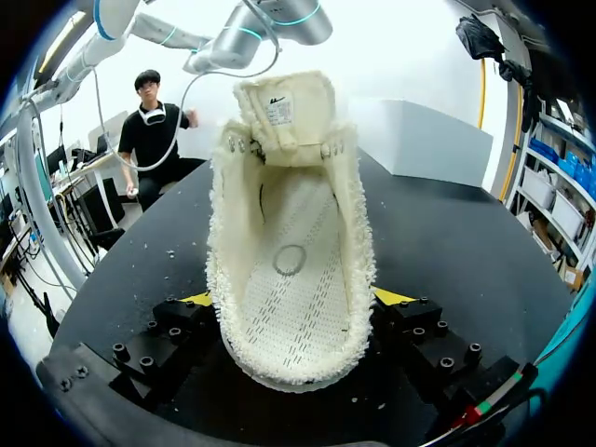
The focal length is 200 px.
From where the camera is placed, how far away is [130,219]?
1544mm

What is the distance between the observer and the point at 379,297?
0.285 feet

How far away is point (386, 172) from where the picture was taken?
337 millimetres

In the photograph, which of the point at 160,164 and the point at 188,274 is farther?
the point at 160,164

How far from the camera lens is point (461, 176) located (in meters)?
0.320

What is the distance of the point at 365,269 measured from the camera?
78 mm

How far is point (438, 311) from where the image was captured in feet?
0.198

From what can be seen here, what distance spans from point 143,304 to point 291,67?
1651 mm

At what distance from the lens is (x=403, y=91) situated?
1.184m

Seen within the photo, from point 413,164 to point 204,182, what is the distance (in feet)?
1.215

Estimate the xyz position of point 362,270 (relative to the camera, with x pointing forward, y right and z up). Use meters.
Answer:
(0.078, 0.027, -0.021)

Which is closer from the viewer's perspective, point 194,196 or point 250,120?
point 250,120

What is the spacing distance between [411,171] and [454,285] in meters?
0.263

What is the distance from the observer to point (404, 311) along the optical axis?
0.215 ft

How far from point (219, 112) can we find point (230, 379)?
5.884ft

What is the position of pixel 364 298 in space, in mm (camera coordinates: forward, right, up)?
(71, 27, -31)

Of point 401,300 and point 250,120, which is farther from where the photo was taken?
point 250,120

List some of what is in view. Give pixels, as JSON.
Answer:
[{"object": "shoe", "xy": [291, 270]}]
